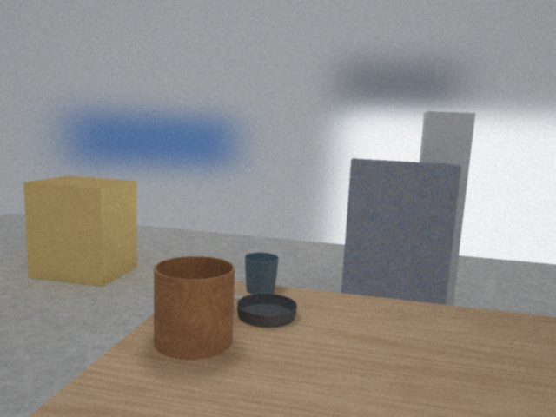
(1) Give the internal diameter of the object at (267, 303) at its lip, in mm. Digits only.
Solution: 116
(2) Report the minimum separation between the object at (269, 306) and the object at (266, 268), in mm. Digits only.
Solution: 52
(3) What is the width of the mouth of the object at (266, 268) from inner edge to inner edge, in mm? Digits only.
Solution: 74
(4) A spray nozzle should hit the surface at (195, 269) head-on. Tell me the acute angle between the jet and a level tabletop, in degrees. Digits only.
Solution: 0
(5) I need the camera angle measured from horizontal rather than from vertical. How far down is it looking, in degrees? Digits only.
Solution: 10
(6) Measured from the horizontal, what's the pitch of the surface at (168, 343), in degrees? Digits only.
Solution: 90
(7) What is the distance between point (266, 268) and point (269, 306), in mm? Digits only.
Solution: 90
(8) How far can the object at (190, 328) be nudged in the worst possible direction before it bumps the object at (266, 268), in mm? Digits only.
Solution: 185
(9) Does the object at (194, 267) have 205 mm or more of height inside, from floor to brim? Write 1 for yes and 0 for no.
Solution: 0
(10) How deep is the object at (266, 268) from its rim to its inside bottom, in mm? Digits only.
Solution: 74
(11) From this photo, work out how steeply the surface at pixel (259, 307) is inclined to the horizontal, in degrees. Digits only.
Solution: 2
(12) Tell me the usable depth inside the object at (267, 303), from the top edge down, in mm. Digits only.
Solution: 22
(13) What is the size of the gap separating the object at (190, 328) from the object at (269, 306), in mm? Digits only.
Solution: 49
